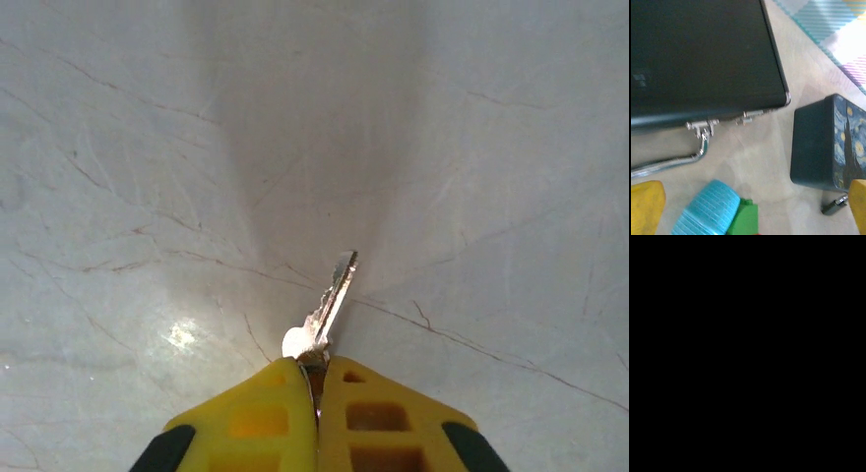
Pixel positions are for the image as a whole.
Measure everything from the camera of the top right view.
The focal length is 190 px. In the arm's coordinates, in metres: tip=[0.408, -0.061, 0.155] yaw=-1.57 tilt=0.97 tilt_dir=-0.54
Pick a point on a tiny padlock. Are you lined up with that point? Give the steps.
Tiny padlock: at (834, 205)
Going straight down, the gripper lands at: (676, 187)
Offset right in the picture ≈ 0.224 m
Offset up in the picture ≈ -0.029 m
Picture right, in the arm's axes = (cos(yaw), sin(yaw)) = (cos(-1.57), sin(-1.57)) = (0.001, -1.000)
Picture up, in the arm's axes = (-sin(yaw), cos(yaw)) = (1.000, 0.001)
Move = offset right × picture right + offset up × picture up = 0.224 × (0.001, -1.000) + (-0.029) × (1.000, 0.001) = (-0.029, -0.224) m
Target = tip + move = (0.408, -0.061) + (-0.029, -0.224) = (0.379, -0.285) m
Length of the move = √((-0.029)² + (-0.224)²) = 0.226 m
Lined up (within 0.02 m)? 0.226 ≥ 0.02, so no
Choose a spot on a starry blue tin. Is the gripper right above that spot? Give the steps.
Starry blue tin: at (865, 142)
Going straight down, the gripper lands at: (676, 187)
Offset right in the picture ≈ 0.241 m
Offset up in the picture ≈ 0.060 m
Picture right, in the arm's axes = (cos(yaw), sin(yaw)) = (cos(-1.57), sin(-1.57)) = (0.001, -1.000)
Picture up, in the arm's axes = (-sin(yaw), cos(yaw)) = (1.000, 0.001)
Move = offset right × picture right + offset up × picture up = 0.241 × (0.001, -1.000) + 0.060 × (1.000, 0.001) = (0.060, -0.241) m
Target = tip + move = (0.408, -0.061) + (0.060, -0.241) = (0.468, -0.302) m
Length of the move = √(0.060² + (-0.241)²) = 0.248 m
Lined up (within 0.02 m)? 0.248 ≥ 0.02, so no
